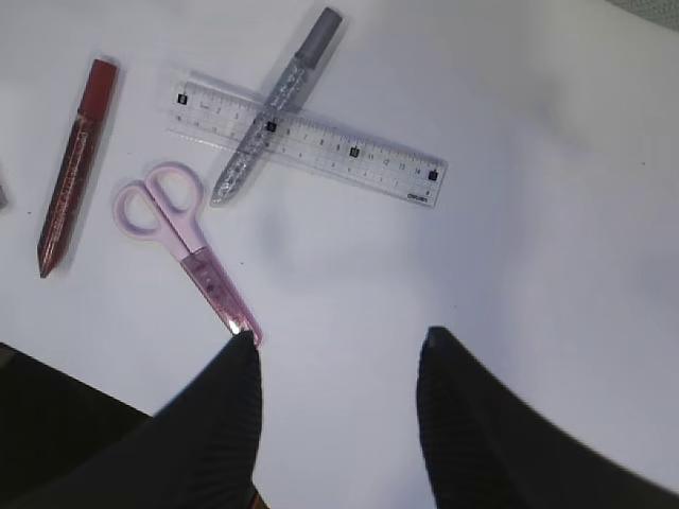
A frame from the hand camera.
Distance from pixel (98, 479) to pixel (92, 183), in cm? 28.4 cm
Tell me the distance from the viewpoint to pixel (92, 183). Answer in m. 0.315 m
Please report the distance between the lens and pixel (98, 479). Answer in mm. 65 mm
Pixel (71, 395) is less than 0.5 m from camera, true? Yes
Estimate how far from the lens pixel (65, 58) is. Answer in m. 0.306 m
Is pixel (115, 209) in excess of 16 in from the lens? No
